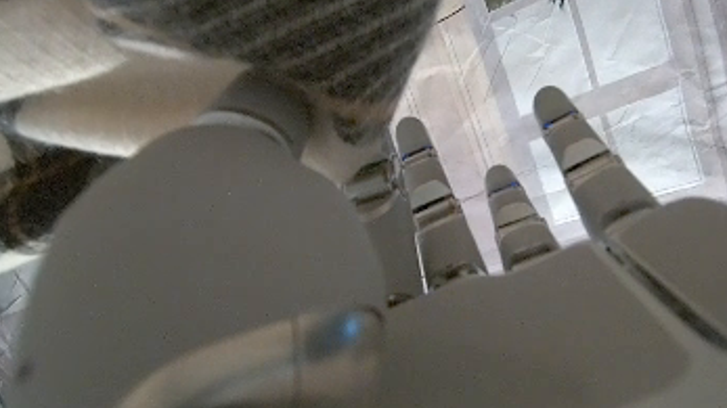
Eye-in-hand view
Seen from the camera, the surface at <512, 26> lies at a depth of 50 centimetres.
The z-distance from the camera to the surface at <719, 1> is 44 centimetres.
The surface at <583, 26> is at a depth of 48 centimetres.
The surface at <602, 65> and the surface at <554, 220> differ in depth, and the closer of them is the surface at <602, 65>.
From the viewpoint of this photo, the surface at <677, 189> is 52 centimetres away.
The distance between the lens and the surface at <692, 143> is 50 centimetres.
